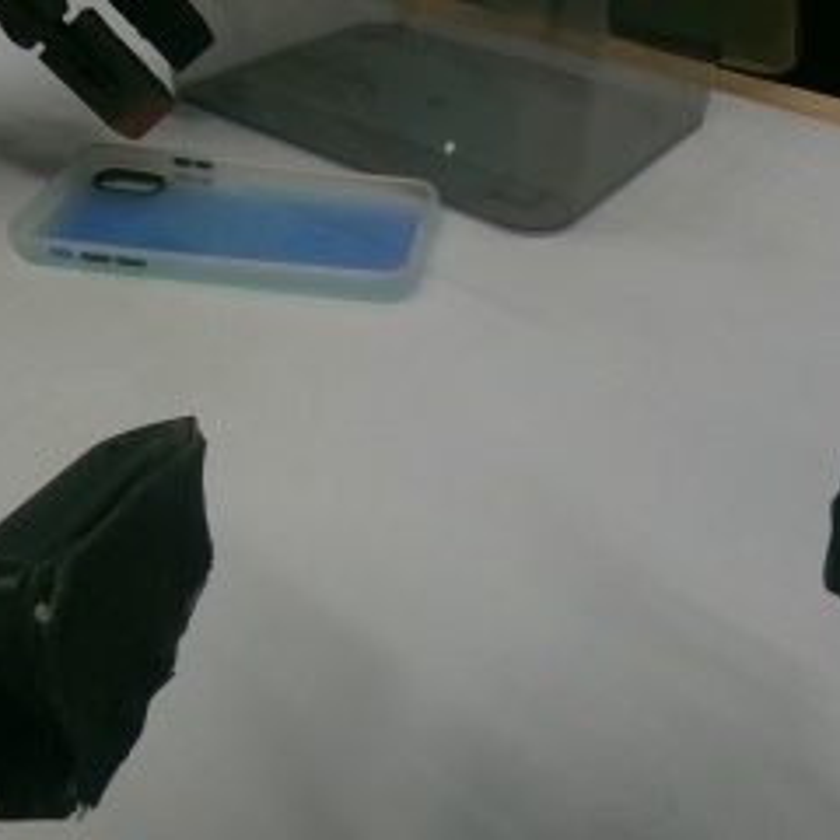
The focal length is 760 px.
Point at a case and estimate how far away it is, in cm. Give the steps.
Location: (229, 229)
Endpoints: (33, 198), (433, 247)
Size in the image = √((433 − 33)² + (247 − 198)²) = 403 px
Actual size ≈ 15.9 cm
Depth = focal length × actual size / size in the image = 760 × 15.9 / 403 = 30.0 cm
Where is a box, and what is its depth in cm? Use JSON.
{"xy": [470, 117], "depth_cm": 27.4}
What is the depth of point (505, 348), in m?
0.242
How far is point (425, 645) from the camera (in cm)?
16.6
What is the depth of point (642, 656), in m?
0.166
